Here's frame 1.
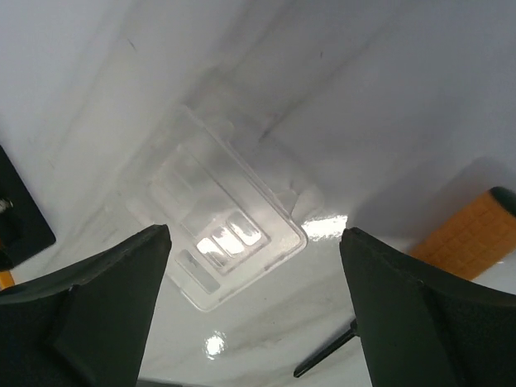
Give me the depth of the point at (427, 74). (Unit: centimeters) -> About 11.7 centimetres.
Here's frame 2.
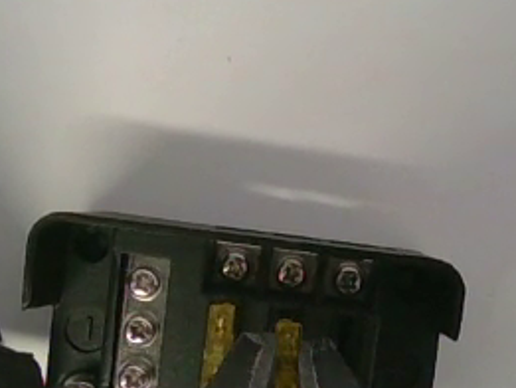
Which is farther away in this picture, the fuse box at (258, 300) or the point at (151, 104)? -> It's the point at (151, 104).
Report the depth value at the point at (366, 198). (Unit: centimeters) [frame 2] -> I'd estimate 18.4 centimetres.
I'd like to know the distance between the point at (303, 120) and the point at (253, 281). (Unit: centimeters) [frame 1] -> That's roughly 9.9 centimetres.
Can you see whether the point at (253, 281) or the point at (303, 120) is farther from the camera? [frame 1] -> Probably the point at (253, 281).
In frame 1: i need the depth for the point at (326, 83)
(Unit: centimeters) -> Estimated at 13.1 centimetres.
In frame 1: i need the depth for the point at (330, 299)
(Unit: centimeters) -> About 17.4 centimetres.
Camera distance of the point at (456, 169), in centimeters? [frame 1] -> 12.6 centimetres from the camera.
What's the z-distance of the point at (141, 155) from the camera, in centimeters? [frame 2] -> 18.8 centimetres from the camera.
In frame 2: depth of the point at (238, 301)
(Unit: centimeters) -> Roughly 16.3 centimetres.
